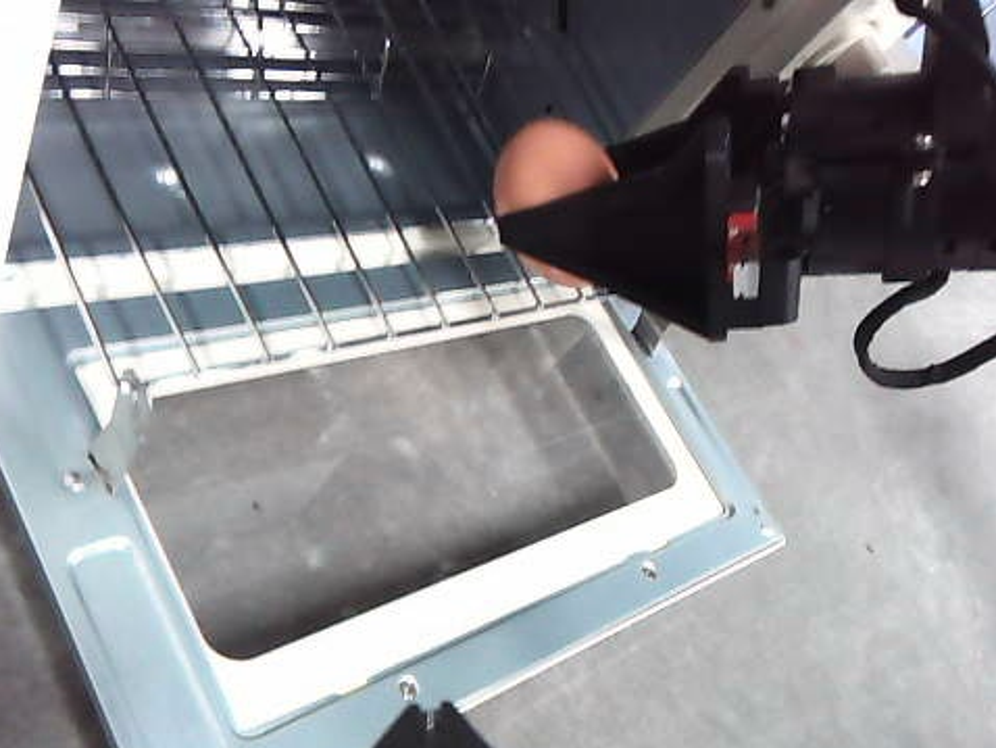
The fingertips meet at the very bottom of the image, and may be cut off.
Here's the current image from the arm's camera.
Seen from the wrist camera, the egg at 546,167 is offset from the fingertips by 4.0 cm right.
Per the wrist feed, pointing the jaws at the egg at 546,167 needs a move up.
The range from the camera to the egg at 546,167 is 33.7 cm.
